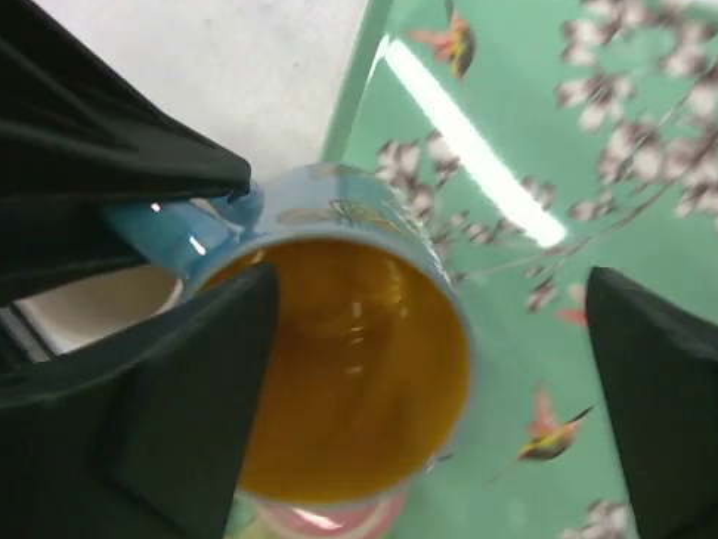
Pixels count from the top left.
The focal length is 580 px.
Does the TCP fall short of the green floral tray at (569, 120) after 50cm along its heading? Answer yes or no.
Answer:
No
Estimate the left/right move needed to align the gripper with the green floral tray. Answer in cm. No need to be exact.
Answer:
Right: 9cm
Align with the mug at (368, 374): left or right?
Answer:
Left
